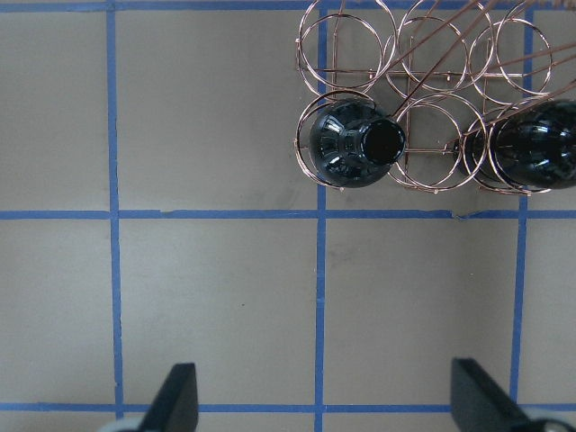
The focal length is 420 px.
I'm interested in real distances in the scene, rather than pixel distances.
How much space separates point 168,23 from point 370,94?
9.56 inches

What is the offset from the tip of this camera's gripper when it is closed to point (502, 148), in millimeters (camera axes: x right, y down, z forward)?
(171, -115, 199)

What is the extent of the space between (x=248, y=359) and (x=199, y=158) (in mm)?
247

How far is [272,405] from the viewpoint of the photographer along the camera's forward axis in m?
0.511

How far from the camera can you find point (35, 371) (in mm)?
510

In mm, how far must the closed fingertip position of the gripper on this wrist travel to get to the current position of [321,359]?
365

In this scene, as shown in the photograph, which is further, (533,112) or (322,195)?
(322,195)

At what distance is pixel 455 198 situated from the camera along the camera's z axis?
489 millimetres

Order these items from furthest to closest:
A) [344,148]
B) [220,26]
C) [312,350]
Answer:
[312,350], [220,26], [344,148]

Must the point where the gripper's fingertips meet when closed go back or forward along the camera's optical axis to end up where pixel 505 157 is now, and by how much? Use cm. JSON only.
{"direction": "forward", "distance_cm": 19.7}

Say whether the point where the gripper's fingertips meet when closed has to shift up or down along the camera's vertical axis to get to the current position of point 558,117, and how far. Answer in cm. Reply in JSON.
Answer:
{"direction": "up", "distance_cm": 13.3}

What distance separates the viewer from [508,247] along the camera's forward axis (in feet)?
1.620

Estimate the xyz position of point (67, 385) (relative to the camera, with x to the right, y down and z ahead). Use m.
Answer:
(-0.273, 0.208, 0.511)

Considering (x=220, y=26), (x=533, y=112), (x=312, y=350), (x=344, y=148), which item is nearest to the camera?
(x=344, y=148)

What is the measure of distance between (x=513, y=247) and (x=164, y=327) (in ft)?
1.398

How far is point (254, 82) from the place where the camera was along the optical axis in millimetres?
479

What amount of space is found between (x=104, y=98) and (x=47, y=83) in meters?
0.069

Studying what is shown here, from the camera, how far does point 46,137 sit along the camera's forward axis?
1.594ft

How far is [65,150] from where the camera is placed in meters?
0.487

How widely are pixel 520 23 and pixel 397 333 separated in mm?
385

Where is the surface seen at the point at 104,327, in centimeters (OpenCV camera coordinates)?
(-22.3, 13.4, 50.4)

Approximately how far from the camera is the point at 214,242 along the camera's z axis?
0.495 meters

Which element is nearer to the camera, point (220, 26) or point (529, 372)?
point (220, 26)

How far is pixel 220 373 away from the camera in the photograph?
50.8cm

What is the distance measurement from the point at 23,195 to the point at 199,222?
0.210m

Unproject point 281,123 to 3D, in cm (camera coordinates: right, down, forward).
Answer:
(-1.0, -10.6, 48.3)
